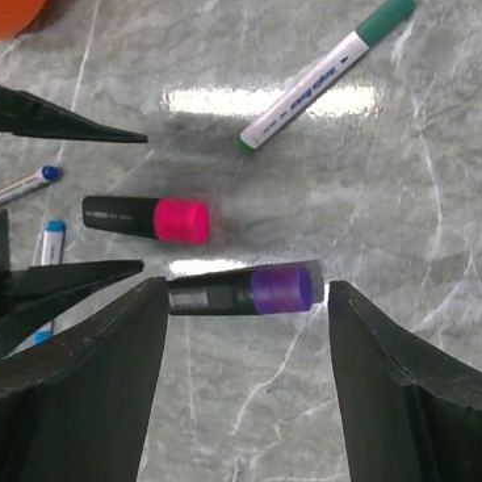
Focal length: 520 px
Which side of the blue marker at (53,233) is the midpoint between the pink-tipped black marker at (162,219) and the blue marker at (53,233), left or right?
[A] left
[B] right
[B] right

If you sort the pink-tipped black marker at (162,219) and the green cap at (401,5) by x ascending, which is at index 0, the pink-tipped black marker at (162,219) or the green cap at (401,5)?
[A] the pink-tipped black marker
[B] the green cap
[A] the pink-tipped black marker

By the rule that equal-sized things look smaller with distance, which of two equal-sized objects at these positions would seem smallest, the green cap at (401,5) or the blue marker at (53,233)?
[A] the blue marker
[B] the green cap
[A] the blue marker

To stack the green cap at (401,5) on top of the blue marker at (53,233), which way across the picture must the green cap at (401,5) be moved, right or left?
[A] left
[B] right
[A] left

